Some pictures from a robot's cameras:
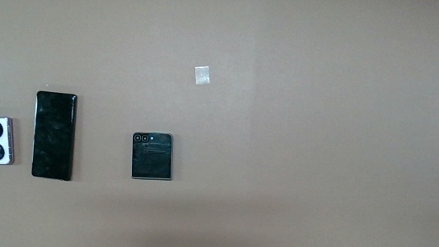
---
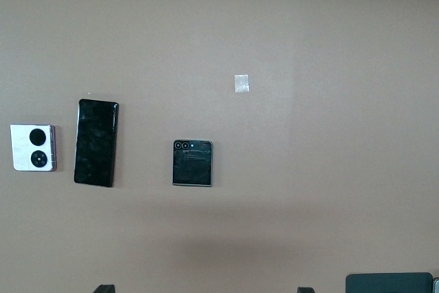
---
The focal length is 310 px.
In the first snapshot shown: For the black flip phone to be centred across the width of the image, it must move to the right.
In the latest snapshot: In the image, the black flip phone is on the left.
